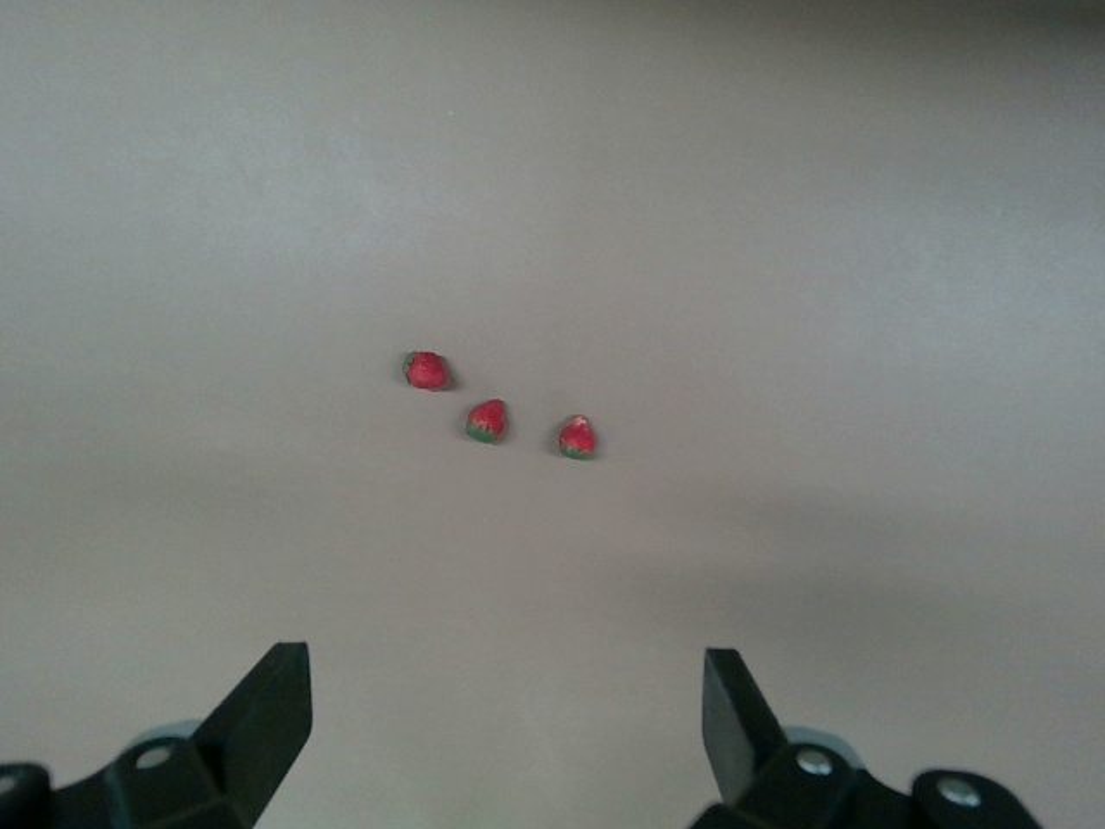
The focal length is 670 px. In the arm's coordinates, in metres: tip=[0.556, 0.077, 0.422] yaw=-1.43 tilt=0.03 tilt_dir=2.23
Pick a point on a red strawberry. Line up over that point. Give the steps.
Red strawberry: at (577, 439)
Spot straight below the gripper: (553, 421)
Gap right in the picture ≈ 0.020 m
Gap up in the picture ≈ -0.013 m
Picture right, in the arm's axes = (cos(yaw), sin(yaw)) = (cos(-1.43), sin(-1.43)) = (0.140, -0.990)
Picture up, in the arm's axes = (-sin(yaw), cos(yaw)) = (0.990, 0.140)
Move = gap right * picture right + gap up * picture up = 0.020 * (0.140, -0.990) + (-0.013) * (0.990, 0.140) = (-0.010, -0.022) m
New position = tip + move = (0.556, 0.077) + (-0.010, -0.022) = (0.546, 0.055) m
Distance to move = sqrt((-0.010)^2 + (-0.022)^2) = 0.024 m
Lined up before moving (within 0.02 m)? 0.024 >= 0.02, so no
